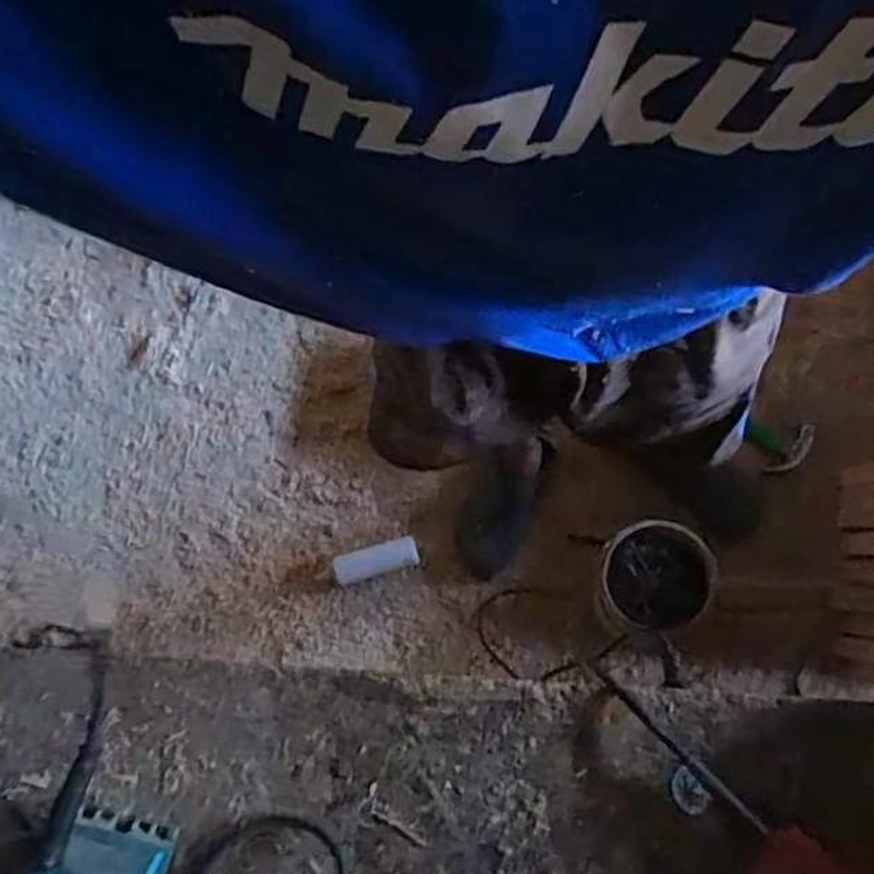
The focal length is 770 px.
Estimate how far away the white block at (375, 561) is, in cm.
143.9
